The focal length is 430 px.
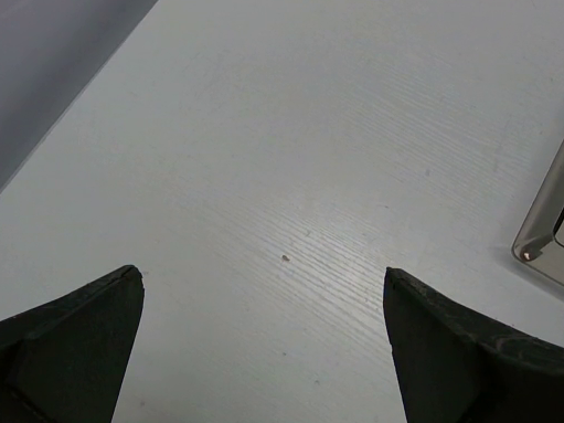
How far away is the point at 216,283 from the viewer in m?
0.369

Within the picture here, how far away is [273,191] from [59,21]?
0.846ft

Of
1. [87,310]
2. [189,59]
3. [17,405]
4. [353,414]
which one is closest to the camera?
[17,405]

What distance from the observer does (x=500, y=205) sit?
39.2cm

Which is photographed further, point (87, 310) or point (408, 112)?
point (408, 112)

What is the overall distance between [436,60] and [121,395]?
42.2 centimetres

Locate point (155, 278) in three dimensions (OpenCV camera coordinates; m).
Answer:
(-0.109, 0.058, 0.369)

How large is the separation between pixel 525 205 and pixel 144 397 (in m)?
0.370

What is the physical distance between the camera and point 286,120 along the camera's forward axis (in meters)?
0.415

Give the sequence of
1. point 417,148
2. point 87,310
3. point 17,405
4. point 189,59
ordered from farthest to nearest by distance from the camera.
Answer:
point 189,59
point 417,148
point 87,310
point 17,405

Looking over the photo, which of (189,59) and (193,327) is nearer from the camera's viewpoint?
(193,327)

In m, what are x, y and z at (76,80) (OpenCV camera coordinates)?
(-0.207, -0.132, 0.437)

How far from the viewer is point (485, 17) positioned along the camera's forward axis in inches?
17.80

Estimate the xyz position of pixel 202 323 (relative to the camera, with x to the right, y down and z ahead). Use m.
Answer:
(-0.067, 0.093, 0.358)

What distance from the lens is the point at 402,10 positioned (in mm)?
453

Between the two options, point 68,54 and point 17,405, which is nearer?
point 17,405

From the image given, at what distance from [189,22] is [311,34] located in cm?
12.6

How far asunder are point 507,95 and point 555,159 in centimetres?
7.6

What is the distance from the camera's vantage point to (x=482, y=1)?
1.502 ft

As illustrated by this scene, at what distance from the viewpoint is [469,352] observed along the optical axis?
0.264ft

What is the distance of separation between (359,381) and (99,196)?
0.278 meters

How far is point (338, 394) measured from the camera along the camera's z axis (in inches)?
13.49

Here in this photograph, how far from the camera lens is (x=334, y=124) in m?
0.414
